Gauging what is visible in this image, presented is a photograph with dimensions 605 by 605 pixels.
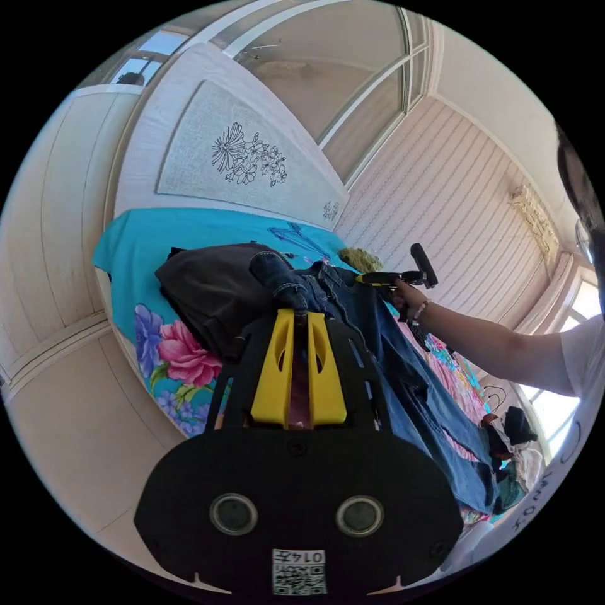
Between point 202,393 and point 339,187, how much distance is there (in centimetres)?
218.3

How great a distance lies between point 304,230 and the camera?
1437 mm

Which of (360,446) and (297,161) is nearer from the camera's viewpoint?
(360,446)

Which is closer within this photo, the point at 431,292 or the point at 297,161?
the point at 297,161

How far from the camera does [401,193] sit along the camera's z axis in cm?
190.5

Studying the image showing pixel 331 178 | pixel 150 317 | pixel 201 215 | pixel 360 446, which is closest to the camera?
pixel 360 446

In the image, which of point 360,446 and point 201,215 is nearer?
point 360,446

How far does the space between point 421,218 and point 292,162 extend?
78.20 inches

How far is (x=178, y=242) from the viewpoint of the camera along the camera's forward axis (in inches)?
16.07

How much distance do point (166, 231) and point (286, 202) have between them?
0.929 meters

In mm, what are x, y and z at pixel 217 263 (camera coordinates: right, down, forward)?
(-198, -101, 365)

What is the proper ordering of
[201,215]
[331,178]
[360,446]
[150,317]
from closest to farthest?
[360,446] → [150,317] → [201,215] → [331,178]

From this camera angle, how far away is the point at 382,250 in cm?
231.0

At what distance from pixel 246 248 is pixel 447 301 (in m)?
2.758

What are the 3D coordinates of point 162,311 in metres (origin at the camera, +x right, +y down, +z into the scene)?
(-0.268, 0.004, 0.268)

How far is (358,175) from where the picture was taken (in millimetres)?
2027

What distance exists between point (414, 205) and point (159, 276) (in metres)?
2.728

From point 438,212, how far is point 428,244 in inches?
18.37

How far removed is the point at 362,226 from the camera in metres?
2.318

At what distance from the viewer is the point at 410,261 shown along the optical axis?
85.91 inches

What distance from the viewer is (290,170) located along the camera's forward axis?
2.976 ft

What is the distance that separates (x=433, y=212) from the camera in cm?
180.3

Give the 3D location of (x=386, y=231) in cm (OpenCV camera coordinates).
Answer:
(112.2, -107.6, 220.3)
